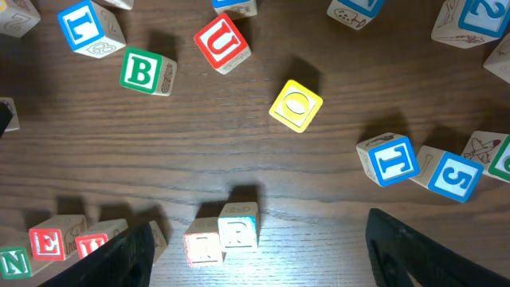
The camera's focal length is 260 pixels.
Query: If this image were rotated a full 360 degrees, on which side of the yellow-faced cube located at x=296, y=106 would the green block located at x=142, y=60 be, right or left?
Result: Left.
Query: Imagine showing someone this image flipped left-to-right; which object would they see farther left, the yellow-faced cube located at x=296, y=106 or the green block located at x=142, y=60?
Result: The yellow-faced cube.
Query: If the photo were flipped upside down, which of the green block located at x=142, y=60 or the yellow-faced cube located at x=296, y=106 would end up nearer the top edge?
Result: The yellow-faced cube.
